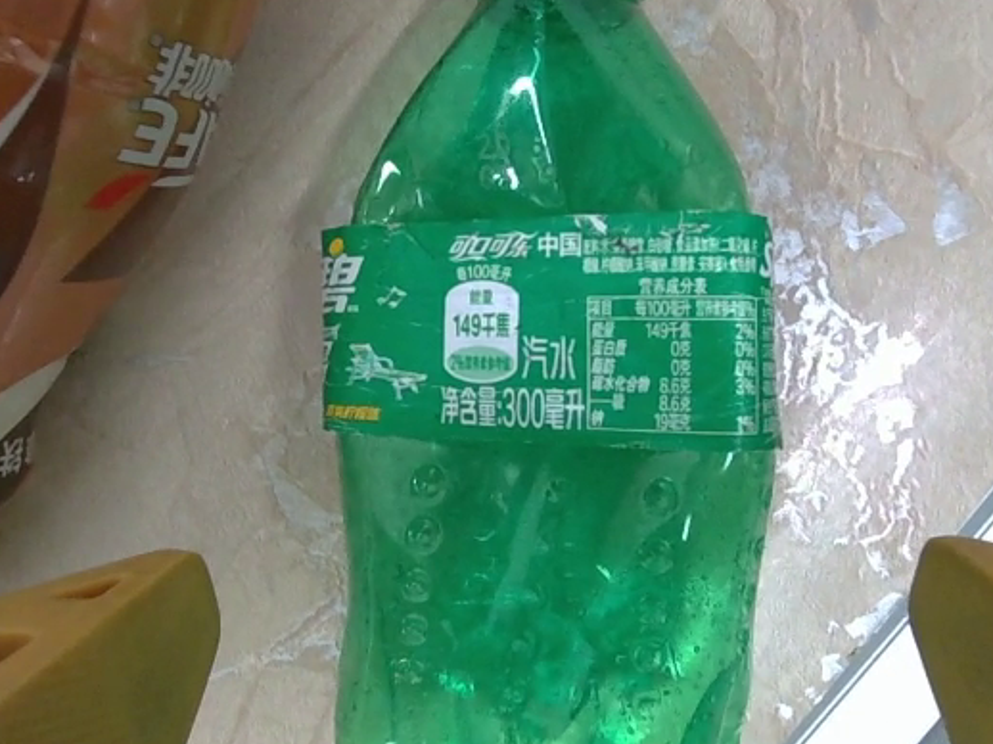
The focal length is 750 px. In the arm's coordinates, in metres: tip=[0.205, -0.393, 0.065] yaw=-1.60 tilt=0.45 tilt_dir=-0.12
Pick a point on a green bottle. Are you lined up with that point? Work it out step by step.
Green bottle: pixel (558, 426)
Going straight down, the gripper lands at: (556, 576)
Gap right in the picture ≈ -0.001 m
Gap up in the picture ≈ 0.020 m
Picture right, in the arm's axes = (cos(yaw), sin(yaw)) = (cos(-1.60), sin(-1.60)) = (-0.029, -1.000)
Picture up, in the arm's axes = (-sin(yaw), cos(yaw)) = (1.000, -0.029)
Move = gap right * picture right + gap up * picture up = -0.001 * (-0.029, -1.000) + 0.020 * (1.000, -0.029) = (0.020, 0.000) m
New position = tip + move = (0.205, -0.393) + (0.020, 0.000) = (0.225, -0.393) m
Distance to move = sqrt(0.020^2 + 0.000^2) = 0.02000 m
Lined up (within 0.02 m)? 0.02000 >= 0.02, so no
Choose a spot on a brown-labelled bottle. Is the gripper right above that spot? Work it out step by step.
Brown-labelled bottle: pixel (60, 137)
Going straight down, the gripper lands at: (556, 576)
Gap right in the picture ≈ -0.063 m
Gap up in the picture ≈ 0.055 m
Picture right, in the arm's axes = (cos(yaw), sin(yaw)) = (cos(-1.60), sin(-1.60)) = (-0.029, -1.000)
Picture up, in the arm's axes = (-sin(yaw), cos(yaw)) = (1.000, -0.029)
Move = gap right * picture right + gap up * picture up = -0.063 * (-0.029, -1.000) + 0.055 * (1.000, -0.029) = (0.057, 0.061) m
New position = tip + move = (0.205, -0.393) + (0.057, 0.061) = (0.262, -0.332) m
Distance to move = sqrt(0.057^2 + 0.061^2) = 0.083 m
Lined up (within 0.02 m)? 0.083 >= 0.02, so no
